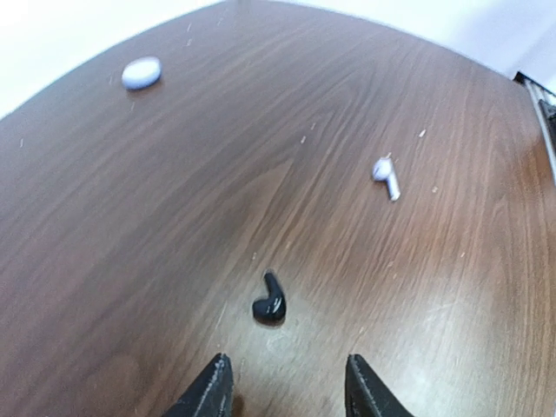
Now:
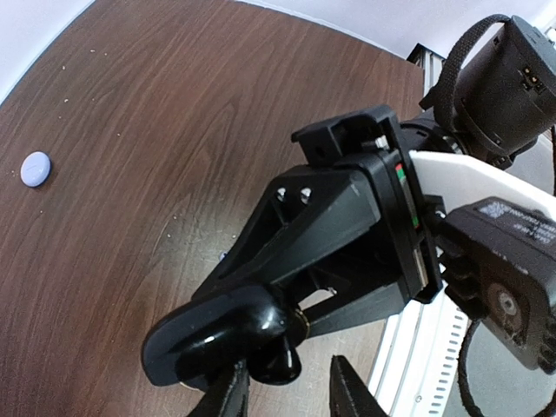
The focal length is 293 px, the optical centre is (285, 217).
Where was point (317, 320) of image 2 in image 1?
moved
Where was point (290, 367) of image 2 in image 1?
moved
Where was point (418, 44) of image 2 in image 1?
[519, 72]
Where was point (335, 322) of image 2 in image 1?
moved
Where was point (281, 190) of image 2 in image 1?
moved
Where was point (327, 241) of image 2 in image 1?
moved
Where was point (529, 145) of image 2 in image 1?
moved
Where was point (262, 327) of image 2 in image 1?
moved
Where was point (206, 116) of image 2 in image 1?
[344, 69]
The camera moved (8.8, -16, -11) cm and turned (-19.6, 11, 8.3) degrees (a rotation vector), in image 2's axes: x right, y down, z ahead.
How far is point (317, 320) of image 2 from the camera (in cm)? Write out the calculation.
Same point in image 1: it moved, so can't triangulate
Depth ≈ 11.1 cm
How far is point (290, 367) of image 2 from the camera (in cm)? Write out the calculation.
Same point in image 1: it moved, so can't triangulate
Depth ≈ 8.7 cm
